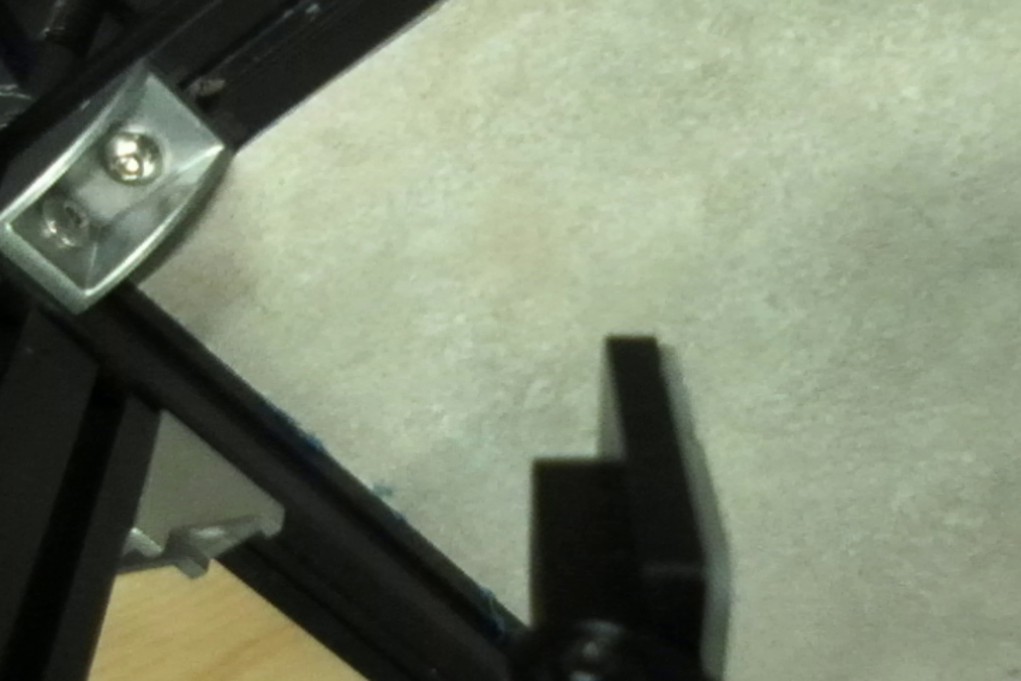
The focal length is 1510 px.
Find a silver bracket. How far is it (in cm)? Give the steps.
Location: (108, 185)
Edges: (20, 269), (188, 107)
Apparent size = √((188 - 20)² + (269 - 107)²) = 233 px
Physical size ≈ 3.5 cm
Distance = focal length × physical size / apparent size = 1510 × 3.5 / 233 = 22.7 cm
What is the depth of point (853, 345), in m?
0.256
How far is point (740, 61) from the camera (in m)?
0.223
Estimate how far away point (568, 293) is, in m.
0.249
